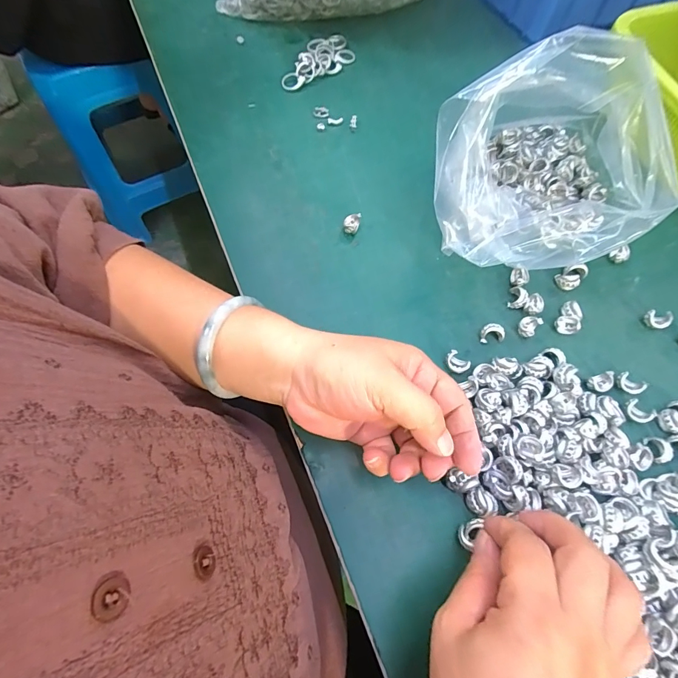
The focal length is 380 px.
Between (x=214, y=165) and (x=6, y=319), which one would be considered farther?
(x=214, y=165)

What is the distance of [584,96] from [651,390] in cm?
21.5

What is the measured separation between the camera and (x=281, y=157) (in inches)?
14.99

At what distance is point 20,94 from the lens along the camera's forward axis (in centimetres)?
141.8

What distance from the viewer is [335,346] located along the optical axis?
0.207 m

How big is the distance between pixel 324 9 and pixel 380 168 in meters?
0.234

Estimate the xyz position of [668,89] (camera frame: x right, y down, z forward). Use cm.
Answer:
(27.1, -20.5, 31.2)

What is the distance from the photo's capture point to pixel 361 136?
39.9cm

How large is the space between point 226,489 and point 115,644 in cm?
7.5

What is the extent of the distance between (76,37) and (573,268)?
1009mm

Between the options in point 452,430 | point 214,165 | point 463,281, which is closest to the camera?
point 452,430

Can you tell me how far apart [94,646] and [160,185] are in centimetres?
116.9

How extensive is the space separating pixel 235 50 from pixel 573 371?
49.8 cm

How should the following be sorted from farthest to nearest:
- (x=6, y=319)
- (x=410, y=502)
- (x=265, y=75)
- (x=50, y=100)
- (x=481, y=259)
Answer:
(x=50, y=100)
(x=265, y=75)
(x=481, y=259)
(x=410, y=502)
(x=6, y=319)

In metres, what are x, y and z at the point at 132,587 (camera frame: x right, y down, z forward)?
(-0.076, 0.092, 0.140)

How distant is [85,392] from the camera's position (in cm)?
16.3

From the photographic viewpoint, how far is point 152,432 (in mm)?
177

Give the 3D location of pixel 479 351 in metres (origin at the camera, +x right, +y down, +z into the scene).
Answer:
(0.112, 0.010, 0.301)

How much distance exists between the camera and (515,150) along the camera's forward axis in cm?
36.3

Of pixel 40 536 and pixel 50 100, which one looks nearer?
pixel 40 536

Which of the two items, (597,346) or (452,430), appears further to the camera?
(597,346)

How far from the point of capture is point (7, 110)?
1413 mm

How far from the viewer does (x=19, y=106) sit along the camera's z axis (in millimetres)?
1401
